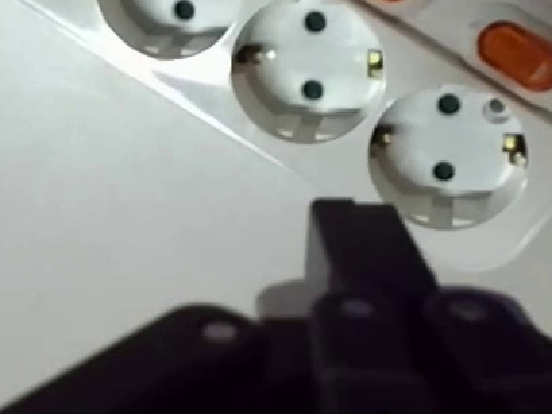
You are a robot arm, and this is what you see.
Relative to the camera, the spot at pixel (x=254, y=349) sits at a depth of twelve centimetres.
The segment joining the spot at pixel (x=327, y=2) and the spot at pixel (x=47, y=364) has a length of eighteen centimetres.
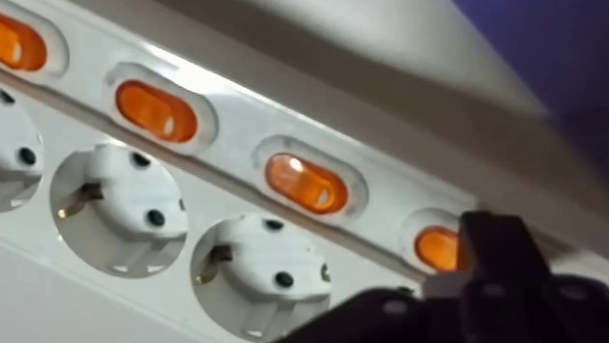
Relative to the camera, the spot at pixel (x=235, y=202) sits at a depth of eighteen centimetres.
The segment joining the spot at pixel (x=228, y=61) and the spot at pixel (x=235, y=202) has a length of four centimetres.
